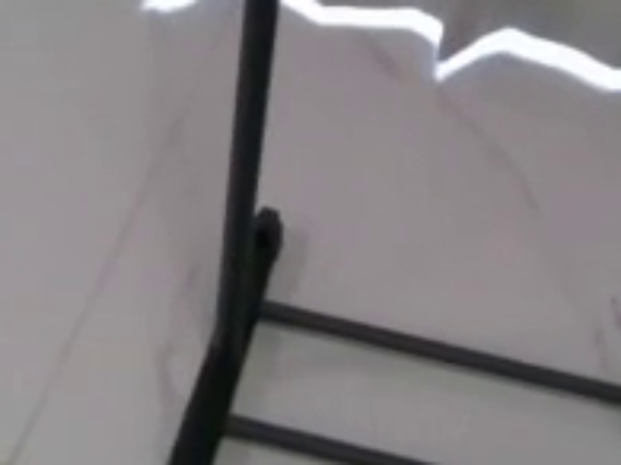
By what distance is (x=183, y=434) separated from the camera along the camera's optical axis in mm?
914

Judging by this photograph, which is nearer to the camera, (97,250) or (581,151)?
(97,250)

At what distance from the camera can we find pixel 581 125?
4.520 feet

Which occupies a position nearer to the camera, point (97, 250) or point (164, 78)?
point (97, 250)

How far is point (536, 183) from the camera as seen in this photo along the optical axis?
4.195 ft

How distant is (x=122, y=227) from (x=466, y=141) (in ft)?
1.507

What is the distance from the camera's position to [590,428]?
3.372ft

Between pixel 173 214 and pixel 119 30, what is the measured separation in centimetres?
36.4

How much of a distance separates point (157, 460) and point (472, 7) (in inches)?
31.64

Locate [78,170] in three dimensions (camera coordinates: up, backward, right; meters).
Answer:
(0.073, -1.177, -0.266)

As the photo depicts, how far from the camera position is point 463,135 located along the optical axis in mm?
1325

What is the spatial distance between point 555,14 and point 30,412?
920 mm

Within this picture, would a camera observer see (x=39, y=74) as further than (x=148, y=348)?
Yes

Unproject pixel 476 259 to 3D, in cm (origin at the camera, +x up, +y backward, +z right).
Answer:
(-2.8, -117.0, 18.7)

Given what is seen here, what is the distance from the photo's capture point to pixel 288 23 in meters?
1.437

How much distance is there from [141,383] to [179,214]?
0.761 feet

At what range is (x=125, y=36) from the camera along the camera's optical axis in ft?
4.516

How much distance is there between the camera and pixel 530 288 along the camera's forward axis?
1.149 metres

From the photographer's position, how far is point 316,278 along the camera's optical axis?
1.115 metres

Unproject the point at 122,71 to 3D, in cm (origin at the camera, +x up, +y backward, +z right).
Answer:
(20.9, -131.9, -24.2)

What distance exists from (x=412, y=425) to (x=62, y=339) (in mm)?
348
